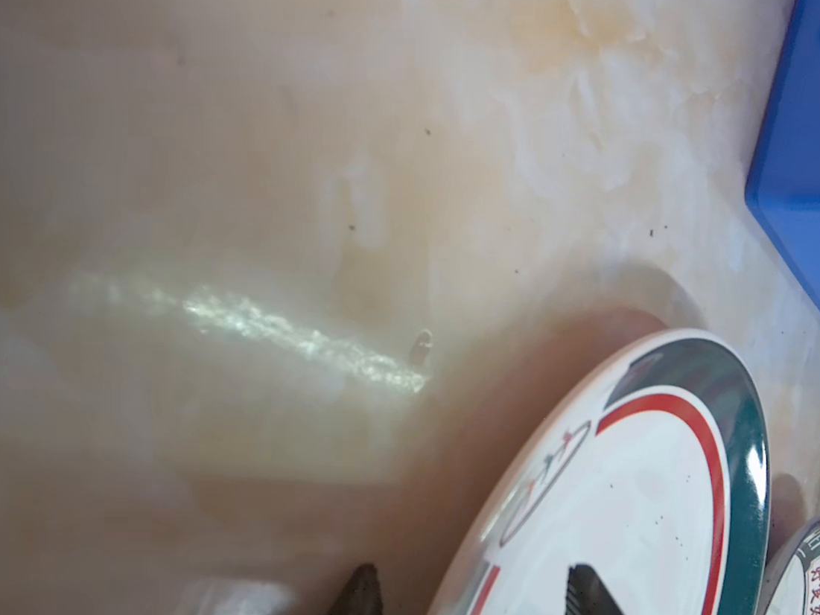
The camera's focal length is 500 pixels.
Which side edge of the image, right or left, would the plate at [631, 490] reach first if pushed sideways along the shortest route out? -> right
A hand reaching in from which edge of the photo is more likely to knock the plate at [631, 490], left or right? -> right
